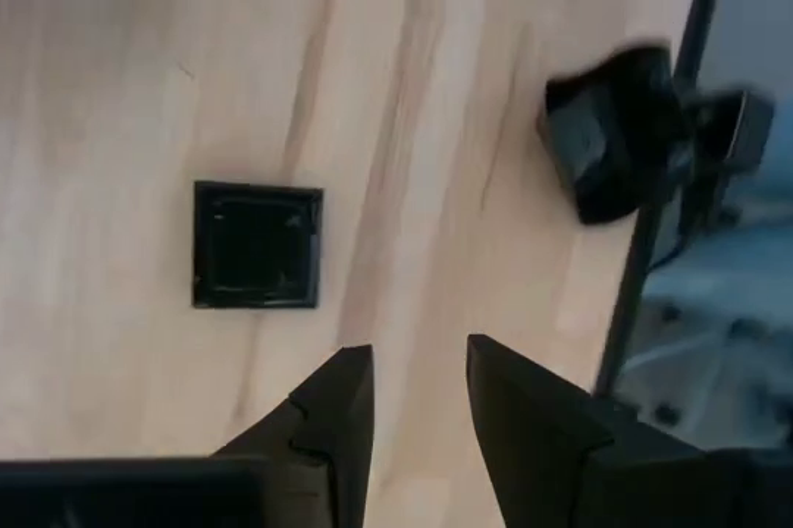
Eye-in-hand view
Prompt: How far off is the glossy black mini plate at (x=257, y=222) from the hand's fingertips? (in cm) Reply in plain English.
Response: Estimated at 15.3 centimeters.

